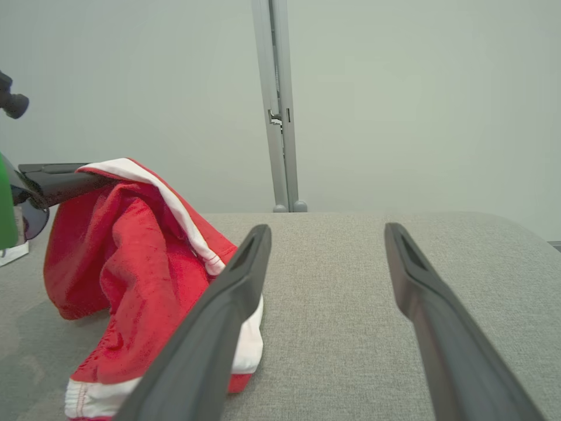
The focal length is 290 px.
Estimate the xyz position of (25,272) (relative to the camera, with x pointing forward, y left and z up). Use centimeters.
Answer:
(38.5, 31.7, -7.7)

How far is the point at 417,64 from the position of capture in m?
0.629

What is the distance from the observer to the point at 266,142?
744 millimetres

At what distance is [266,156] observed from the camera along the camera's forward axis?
2.494 ft

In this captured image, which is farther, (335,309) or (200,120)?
(200,120)

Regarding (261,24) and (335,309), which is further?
(261,24)

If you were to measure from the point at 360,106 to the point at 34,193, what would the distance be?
25.25 inches

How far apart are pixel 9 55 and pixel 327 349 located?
98.2 centimetres

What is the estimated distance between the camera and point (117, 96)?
29.20 inches

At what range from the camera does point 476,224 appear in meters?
0.405

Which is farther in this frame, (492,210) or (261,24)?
(492,210)

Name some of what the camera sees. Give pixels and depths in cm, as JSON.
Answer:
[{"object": "garment", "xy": [130, 251], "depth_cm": 22.7}]

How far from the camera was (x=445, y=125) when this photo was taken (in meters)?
0.676

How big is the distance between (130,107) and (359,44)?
574 mm

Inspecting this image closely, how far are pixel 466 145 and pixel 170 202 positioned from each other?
2.425 feet

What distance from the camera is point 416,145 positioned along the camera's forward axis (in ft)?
2.317

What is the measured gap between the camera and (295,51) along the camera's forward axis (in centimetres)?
65.6

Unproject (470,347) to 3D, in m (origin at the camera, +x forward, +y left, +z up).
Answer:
(0.056, -0.040, -0.029)
